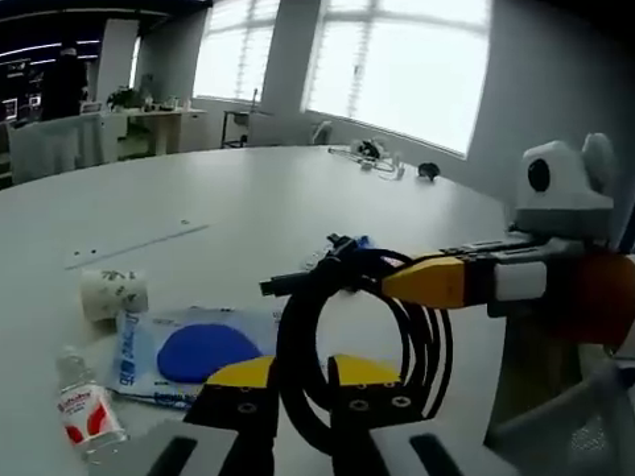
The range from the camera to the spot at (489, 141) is 70.7 in.
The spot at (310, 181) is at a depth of 36.4 in.
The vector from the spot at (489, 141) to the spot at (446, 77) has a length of 25.1 in.
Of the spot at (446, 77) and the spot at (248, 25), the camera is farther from the spot at (248, 25).
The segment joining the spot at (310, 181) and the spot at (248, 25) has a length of 135.0 in.
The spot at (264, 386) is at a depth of 3.2 in.
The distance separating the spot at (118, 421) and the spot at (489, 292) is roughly 10.6 in.
